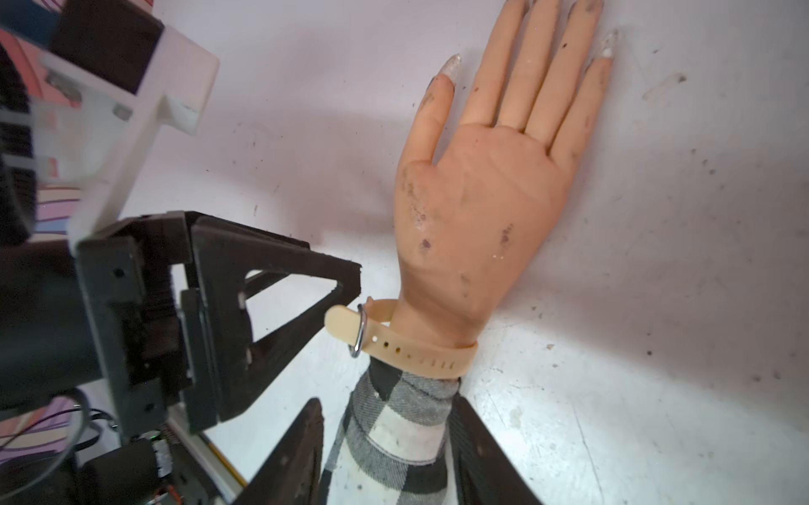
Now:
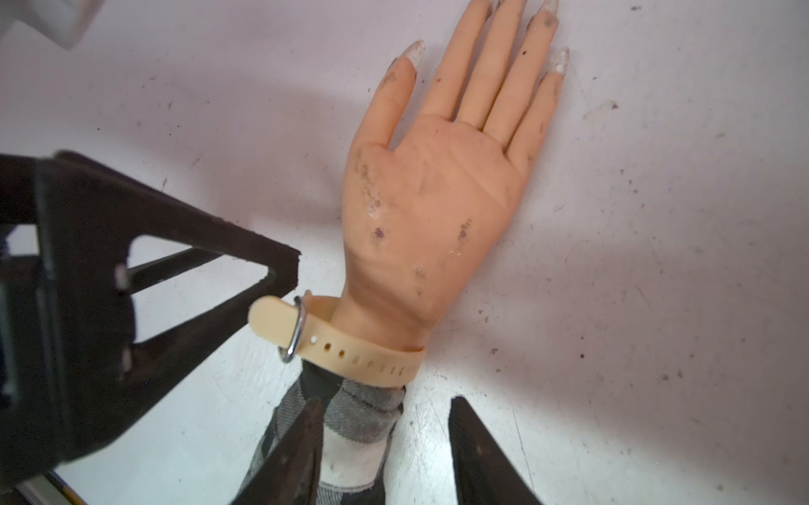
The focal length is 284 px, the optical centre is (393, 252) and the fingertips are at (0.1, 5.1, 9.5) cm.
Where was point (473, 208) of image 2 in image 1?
[515, 213]
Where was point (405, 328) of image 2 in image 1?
[455, 327]
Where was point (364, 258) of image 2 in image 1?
[414, 266]
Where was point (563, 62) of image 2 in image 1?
[611, 45]
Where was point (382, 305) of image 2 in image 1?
[433, 307]
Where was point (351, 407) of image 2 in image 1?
[411, 395]
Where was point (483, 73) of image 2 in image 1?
[521, 74]
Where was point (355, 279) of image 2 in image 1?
[408, 285]
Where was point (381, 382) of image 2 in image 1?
[433, 375]
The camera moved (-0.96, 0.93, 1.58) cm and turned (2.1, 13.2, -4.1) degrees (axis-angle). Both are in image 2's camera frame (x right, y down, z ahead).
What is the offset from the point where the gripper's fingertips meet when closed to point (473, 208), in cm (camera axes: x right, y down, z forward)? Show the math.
In image 1: (515, 213)
Lens distortion: small
Without the rotation = (515, 213) rotated by (-2.1, -13.2, 4.1) degrees = (445, 232)
Disparity in x = 445 - 473 = -28 px
Pixels from centre = 445 - 393 = 52 px
Depth = (focal length * move right - pixels from centre * move ahead) / disparity = (284 * (-0.96) - 52 * 1.58) / (-28) = (-272.64 - 82.16) / (-28) = -354.8 / (-28) = 12.7 cm
Right of the camera ~ 3.6 cm
Down from the camera ~ -1.8 cm
From the fingertips = (right, down, depth) - fingertips = (3.6, -1.8, 12.7) - (0.1, 5.1, 9.5) = (3.5, -6.9, 3.2) cm
Is that point where the fingertips would close? no
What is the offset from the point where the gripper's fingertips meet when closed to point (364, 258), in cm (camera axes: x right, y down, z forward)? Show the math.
In image 1: (414, 266)
Lens distortion: small
Without the rotation = (414, 266) rotated by (-2.1, -13.2, 4.1) degrees = (347, 276)
Disparity in y = 276 - 258 = 18 px
Pixels from centre = 276 - 252 = 24 px
Depth = (focal length * move down - pixels from centre * move ahead) / disparity = (284 * 0.93 - 24 * 1.58) / 18 = (264.12 - 37.92) / 18 = 226.2 / 18 = 12.6 cm
Right of the camera = (x - centre x) * depth / focal length = (364 - 393) * 12.6 / 284 = -1.3 cm
Down from the camera = (y - centre y) * depth / focal length = (258 - 252) * 12.6 / 284 = 0.3 cm
From the fingertips = (right, down, depth) - fingertips = (-1.3, 0.3, 12.6) - (0.1, 5.1, 9.5) = (-1.4, -4.8, 3.1) cm
Is that point where the fingertips would close? no
